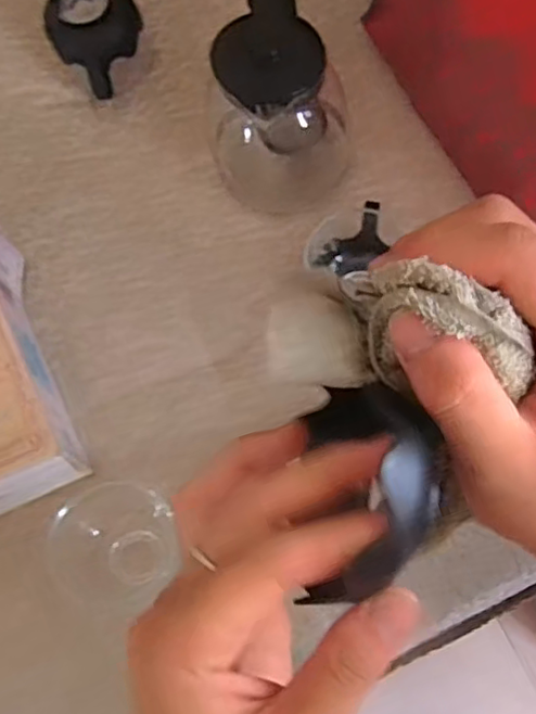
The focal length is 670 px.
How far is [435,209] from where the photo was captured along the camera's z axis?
0.553 metres

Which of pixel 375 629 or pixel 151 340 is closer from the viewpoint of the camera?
pixel 375 629

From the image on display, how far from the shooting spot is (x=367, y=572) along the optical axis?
208mm

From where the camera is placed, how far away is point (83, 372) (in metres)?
0.532

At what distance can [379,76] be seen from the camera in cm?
61.3

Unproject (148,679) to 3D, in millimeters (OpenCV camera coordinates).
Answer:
(-35, 98, 200)

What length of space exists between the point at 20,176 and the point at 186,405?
0.251 meters

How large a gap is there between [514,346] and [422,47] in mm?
418

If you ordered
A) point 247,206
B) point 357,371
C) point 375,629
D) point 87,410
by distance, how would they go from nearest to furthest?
1. point 375,629
2. point 357,371
3. point 87,410
4. point 247,206

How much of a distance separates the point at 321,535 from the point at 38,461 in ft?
0.950

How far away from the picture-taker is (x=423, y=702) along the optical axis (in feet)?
2.416

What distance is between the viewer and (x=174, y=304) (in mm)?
543

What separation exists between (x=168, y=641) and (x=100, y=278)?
0.400 meters

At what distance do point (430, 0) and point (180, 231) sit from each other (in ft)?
0.835

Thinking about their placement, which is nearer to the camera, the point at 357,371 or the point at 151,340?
the point at 357,371

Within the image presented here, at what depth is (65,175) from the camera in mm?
608

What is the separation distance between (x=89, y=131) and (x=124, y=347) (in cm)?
20.3

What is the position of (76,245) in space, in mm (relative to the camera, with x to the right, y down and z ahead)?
(-143, -81, 576)

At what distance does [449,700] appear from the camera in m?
0.732

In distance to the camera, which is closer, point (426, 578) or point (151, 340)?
point (426, 578)

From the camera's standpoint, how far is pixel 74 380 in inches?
20.85

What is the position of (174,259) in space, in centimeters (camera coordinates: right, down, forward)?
(-6.7, -7.0, 55.9)

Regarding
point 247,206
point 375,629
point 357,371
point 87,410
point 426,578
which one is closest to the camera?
point 375,629
